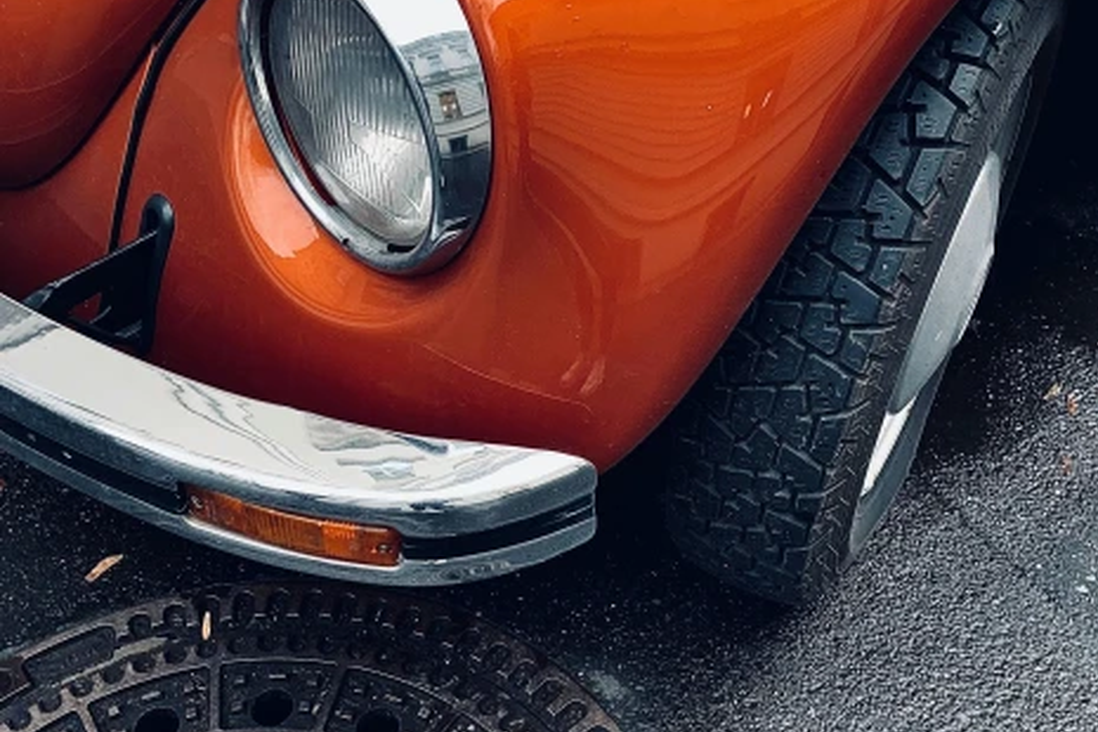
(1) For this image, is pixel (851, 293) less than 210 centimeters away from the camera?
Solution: yes
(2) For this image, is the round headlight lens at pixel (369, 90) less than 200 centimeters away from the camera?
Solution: yes
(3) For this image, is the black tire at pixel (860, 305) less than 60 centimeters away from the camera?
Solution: no
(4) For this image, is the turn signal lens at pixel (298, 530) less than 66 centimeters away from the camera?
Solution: no
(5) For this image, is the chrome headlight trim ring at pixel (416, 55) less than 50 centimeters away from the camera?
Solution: no
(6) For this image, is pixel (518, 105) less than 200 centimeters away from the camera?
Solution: yes
